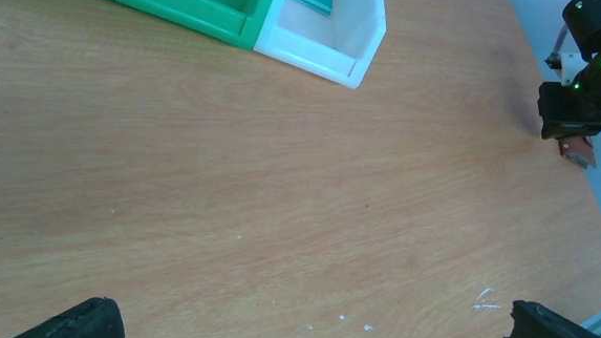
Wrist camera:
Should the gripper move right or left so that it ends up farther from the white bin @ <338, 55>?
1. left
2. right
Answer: 1
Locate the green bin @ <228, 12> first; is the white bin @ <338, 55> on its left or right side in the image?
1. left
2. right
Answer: 2
